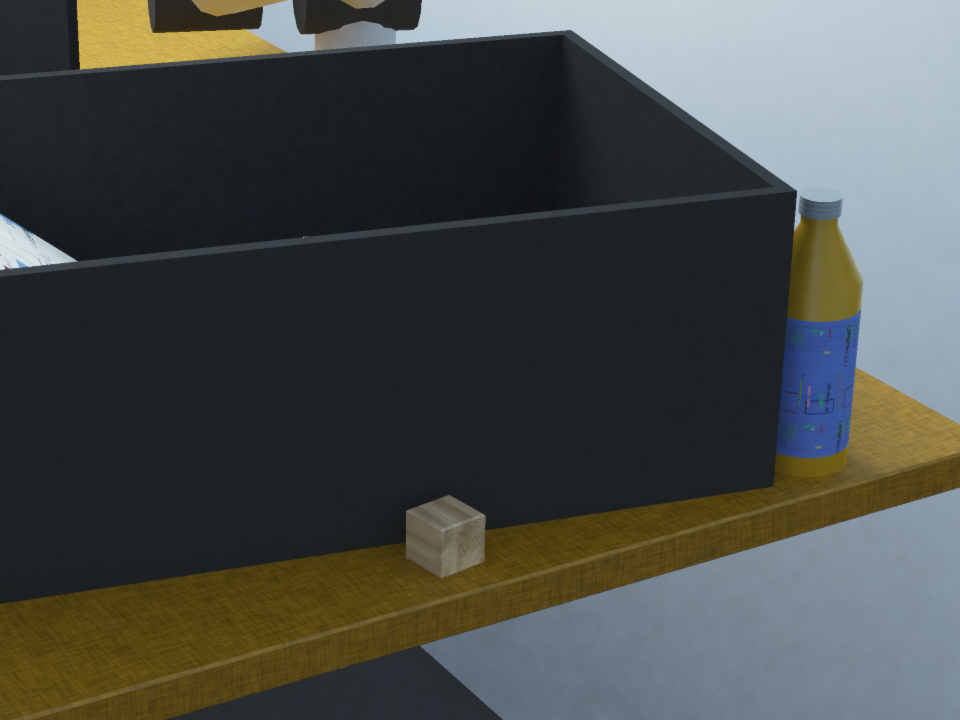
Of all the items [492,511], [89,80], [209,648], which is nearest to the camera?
[209,648]

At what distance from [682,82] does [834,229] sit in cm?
75.1

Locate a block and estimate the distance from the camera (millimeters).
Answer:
(445,536), 1522 millimeters

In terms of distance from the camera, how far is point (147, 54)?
2.59 meters

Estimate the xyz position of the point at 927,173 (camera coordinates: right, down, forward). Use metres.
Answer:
(0.390, -0.163, 2.072)

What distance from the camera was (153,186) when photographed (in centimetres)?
183.6

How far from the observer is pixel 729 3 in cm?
226.8

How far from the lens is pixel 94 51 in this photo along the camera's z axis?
259.7cm

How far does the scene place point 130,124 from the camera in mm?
1810

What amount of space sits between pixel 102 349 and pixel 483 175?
0.56 metres

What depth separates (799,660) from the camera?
238.0 centimetres

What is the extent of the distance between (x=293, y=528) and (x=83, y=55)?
1.17 metres

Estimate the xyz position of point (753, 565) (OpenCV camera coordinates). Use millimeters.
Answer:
(278, 209, 2417)

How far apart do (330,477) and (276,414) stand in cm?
6.1

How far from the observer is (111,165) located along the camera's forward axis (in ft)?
5.96

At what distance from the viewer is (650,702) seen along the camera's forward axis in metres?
2.64

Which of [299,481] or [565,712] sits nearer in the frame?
[299,481]

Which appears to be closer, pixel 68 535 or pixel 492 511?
pixel 68 535
